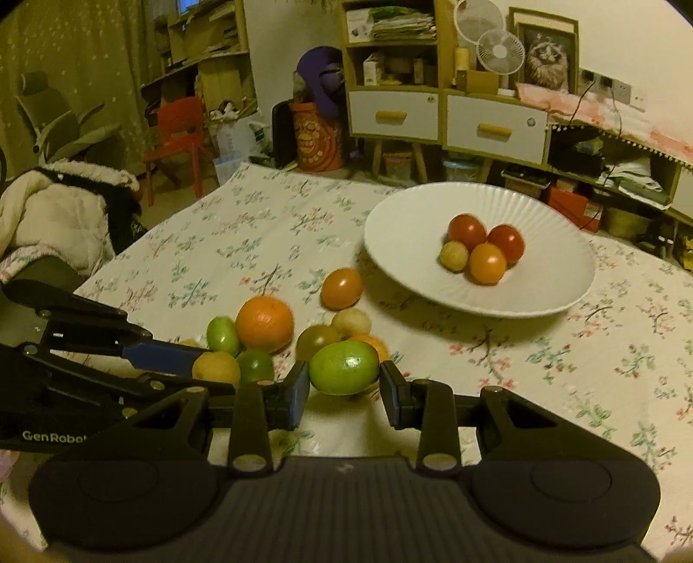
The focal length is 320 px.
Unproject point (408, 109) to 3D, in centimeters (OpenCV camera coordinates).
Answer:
(23.6, -67.4, 101.9)

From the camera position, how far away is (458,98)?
0.901 m

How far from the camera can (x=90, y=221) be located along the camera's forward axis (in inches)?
18.02

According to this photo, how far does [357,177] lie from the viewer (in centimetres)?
133.5

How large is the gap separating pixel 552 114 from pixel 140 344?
116.3 centimetres

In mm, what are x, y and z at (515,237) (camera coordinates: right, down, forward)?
(149, -50, 249)

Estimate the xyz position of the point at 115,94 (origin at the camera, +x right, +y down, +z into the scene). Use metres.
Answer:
(-1.527, -1.339, 1.422)

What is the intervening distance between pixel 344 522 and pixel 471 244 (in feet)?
0.864

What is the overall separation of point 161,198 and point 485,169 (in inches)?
61.14

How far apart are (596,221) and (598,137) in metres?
0.315

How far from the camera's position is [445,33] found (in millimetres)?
817

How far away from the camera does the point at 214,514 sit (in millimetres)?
38

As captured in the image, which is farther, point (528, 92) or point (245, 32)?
point (245, 32)

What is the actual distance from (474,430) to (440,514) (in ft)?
0.476

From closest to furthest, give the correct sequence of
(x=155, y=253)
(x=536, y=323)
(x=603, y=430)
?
(x=603, y=430), (x=536, y=323), (x=155, y=253)

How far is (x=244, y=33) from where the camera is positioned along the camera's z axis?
1.333m

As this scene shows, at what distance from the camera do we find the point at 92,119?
141.7 centimetres

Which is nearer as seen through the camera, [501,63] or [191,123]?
[501,63]

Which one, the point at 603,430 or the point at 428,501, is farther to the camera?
the point at 603,430

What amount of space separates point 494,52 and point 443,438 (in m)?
1.284

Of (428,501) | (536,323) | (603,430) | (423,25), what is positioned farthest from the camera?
(423,25)

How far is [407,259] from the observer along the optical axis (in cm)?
26.2

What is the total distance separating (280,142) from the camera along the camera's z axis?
137.1 cm
